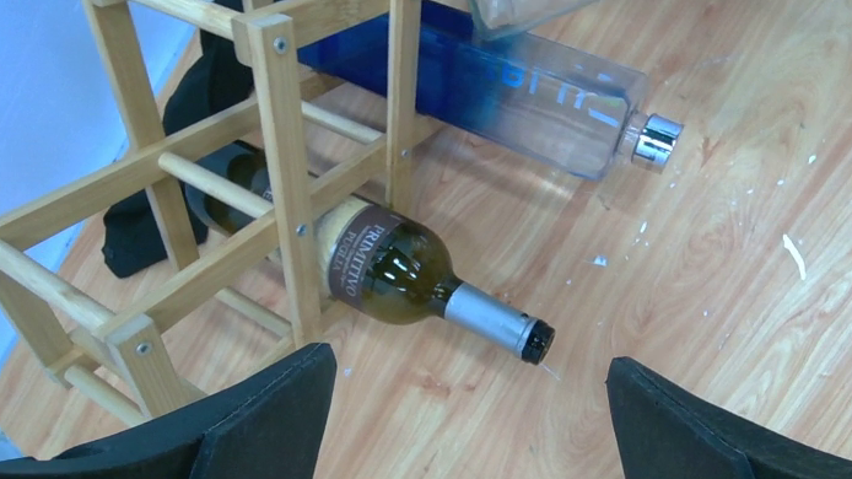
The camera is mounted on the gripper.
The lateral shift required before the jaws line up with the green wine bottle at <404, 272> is 45 millimetres to the left.
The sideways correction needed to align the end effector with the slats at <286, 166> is 98 millimetres to the left.
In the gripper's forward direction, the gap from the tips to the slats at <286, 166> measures 142 millimetres.
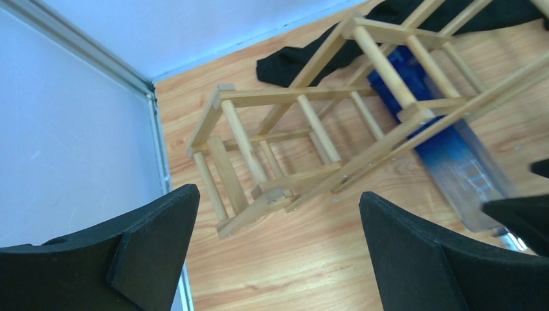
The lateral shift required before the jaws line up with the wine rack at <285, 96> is 4 millimetres to the right.
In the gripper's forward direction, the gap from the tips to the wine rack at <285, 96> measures 176 millimetres.
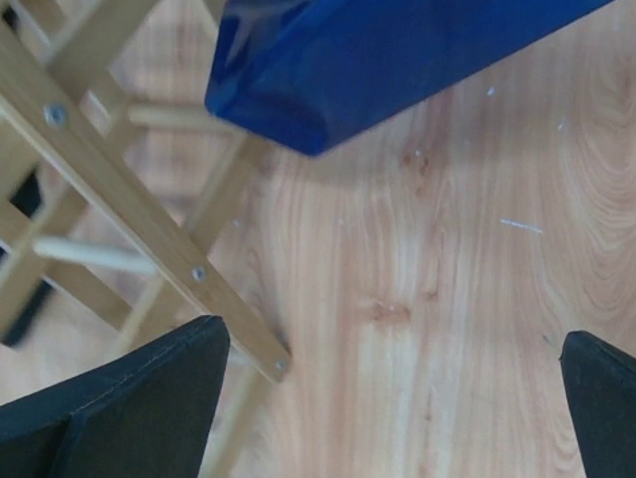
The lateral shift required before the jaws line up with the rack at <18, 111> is 130 millimetres to the left.
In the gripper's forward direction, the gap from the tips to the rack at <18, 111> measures 82 millimetres.
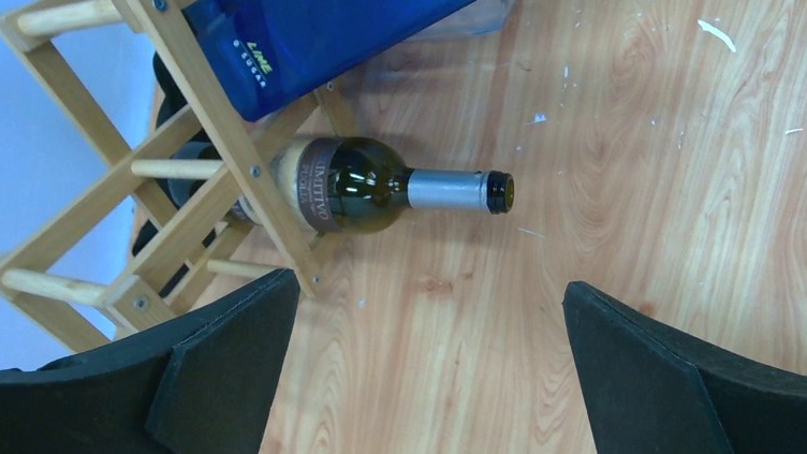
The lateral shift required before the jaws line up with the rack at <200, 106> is 131 millimetres to the left.
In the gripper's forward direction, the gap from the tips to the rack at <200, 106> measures 132 millimetres.
